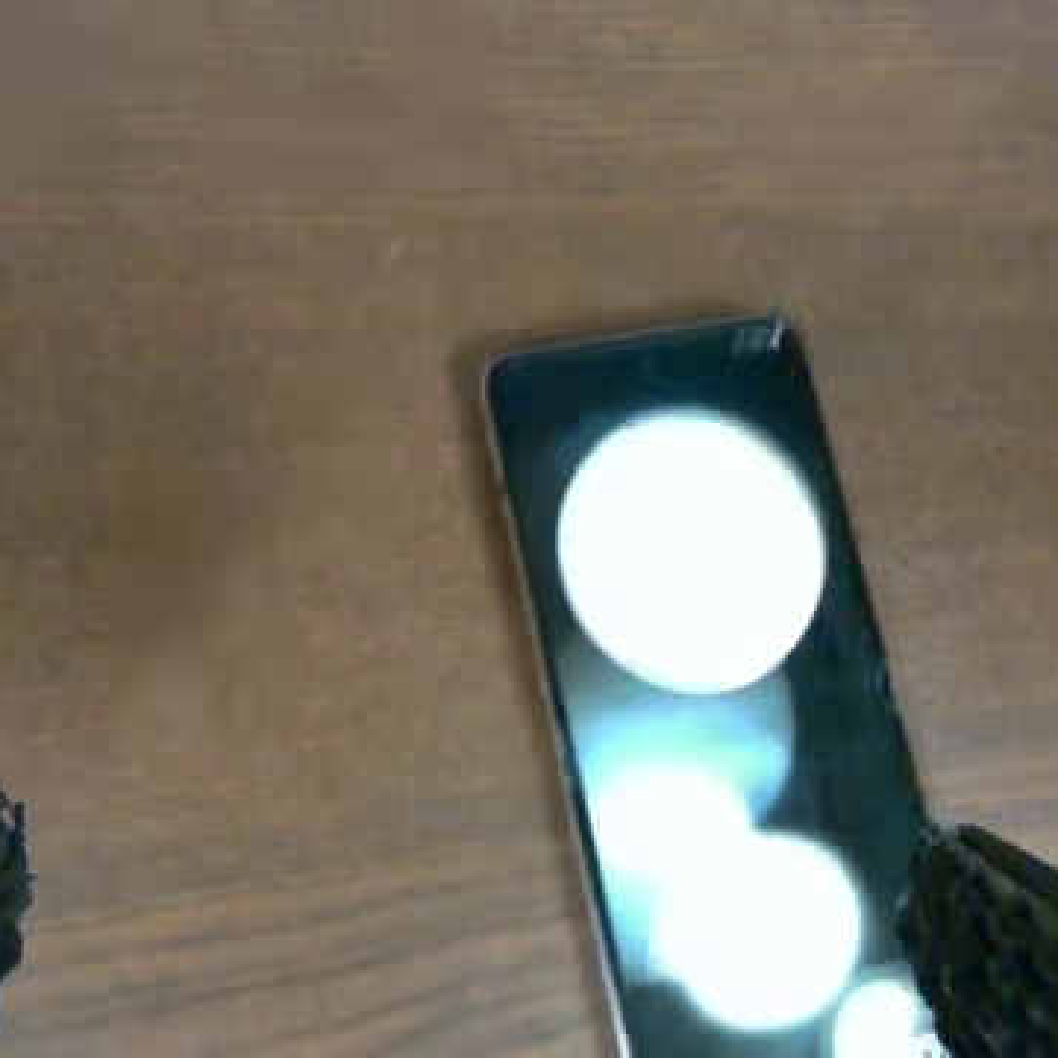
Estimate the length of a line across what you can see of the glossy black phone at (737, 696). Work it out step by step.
Real span ~ 7.0 cm
Endpoints: (555, 736), (886, 665)
Apparent span = sqrt((886 - 555)**2 + (736 - 665)**2) = 339 px
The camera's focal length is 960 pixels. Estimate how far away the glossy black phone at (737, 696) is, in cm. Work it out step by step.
Distance from the camera = focal length * real span / apparent span = 960 * 7.0 / 339 = 19.8 cm
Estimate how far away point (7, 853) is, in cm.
9.3
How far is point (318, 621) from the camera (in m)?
0.188
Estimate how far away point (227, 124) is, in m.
0.207
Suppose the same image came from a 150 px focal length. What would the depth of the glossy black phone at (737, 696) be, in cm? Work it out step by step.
Distance from the camera = focal length * real span / apparent span = 150 * 7.0 / 339 = 3.1 cm
